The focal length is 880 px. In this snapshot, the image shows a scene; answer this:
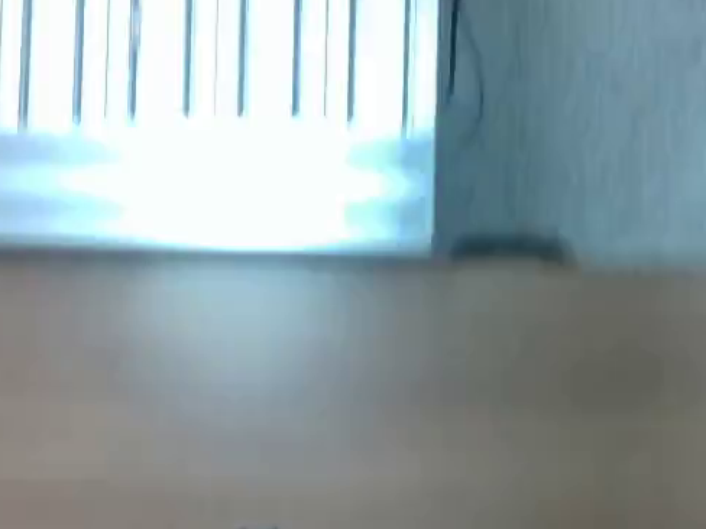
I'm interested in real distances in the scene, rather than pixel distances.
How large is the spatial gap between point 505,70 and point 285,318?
817mm

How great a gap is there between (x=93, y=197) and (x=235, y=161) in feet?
0.257

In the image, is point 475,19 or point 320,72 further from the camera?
point 475,19

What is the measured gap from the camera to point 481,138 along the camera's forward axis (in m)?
1.238

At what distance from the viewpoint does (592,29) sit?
48.63 inches

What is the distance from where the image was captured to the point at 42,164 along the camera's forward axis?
47.4 cm

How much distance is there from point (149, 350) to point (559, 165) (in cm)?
83.1

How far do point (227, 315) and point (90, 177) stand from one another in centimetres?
11.6

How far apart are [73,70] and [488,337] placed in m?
0.277

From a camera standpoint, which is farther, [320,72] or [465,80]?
[465,80]

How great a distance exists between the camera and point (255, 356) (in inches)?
20.72

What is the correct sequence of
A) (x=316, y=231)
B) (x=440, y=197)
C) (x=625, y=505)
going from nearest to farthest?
(x=316, y=231), (x=625, y=505), (x=440, y=197)

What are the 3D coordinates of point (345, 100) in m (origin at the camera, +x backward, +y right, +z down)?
(-0.470, -0.004, -0.088)

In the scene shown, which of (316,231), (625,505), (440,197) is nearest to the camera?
(316,231)

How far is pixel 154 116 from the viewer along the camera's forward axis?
1.559ft

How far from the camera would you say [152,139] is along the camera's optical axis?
46.9 centimetres

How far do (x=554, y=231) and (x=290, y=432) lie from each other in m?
0.786

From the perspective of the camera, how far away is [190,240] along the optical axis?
0.466 metres

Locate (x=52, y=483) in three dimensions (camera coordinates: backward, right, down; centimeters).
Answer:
(-52.9, -17.7, 12.9)

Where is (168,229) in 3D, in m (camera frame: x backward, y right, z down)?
(-0.467, -0.098, -0.019)

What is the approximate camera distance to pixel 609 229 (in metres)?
1.222

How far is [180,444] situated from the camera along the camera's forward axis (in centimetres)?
52.5

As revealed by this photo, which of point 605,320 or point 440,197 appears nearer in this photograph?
point 605,320
